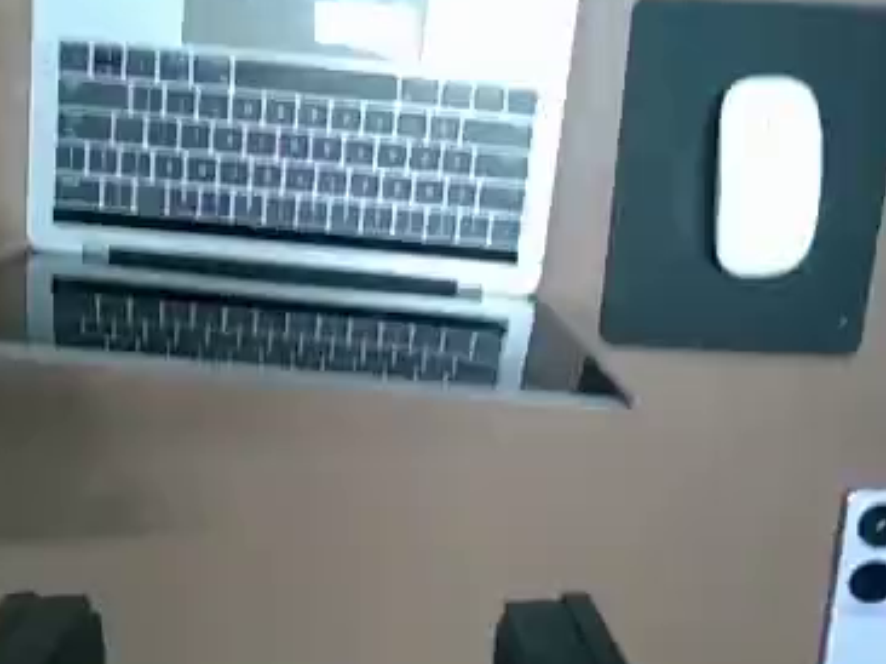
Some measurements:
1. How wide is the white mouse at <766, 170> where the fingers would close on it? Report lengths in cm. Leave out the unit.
5.9
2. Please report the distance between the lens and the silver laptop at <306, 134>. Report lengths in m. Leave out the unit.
0.539
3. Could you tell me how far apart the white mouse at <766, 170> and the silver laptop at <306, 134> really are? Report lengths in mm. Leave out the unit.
262
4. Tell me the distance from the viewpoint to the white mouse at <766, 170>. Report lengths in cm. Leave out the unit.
52.7
